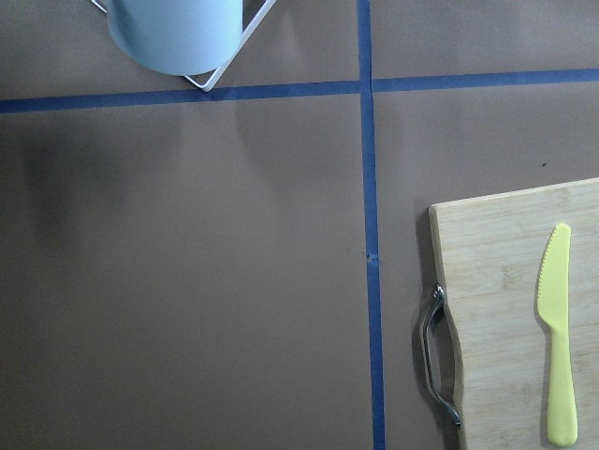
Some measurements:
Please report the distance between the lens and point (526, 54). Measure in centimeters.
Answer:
~33.3cm
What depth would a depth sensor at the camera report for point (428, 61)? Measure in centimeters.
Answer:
~33.4cm
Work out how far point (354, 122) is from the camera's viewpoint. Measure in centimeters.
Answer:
~33.7cm
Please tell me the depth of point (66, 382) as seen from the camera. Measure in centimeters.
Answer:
~35.3cm
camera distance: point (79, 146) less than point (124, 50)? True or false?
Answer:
false
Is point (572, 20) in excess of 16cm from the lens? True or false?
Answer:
true
